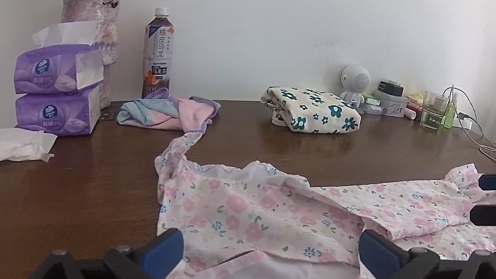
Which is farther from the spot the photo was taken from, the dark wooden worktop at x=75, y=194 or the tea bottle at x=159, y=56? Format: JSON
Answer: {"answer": "tea bottle"}
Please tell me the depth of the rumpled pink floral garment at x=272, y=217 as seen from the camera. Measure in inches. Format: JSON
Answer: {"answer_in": 11}
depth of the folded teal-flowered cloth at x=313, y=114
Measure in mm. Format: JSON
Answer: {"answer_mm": 535}
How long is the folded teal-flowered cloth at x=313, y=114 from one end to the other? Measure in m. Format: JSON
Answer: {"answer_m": 0.19}
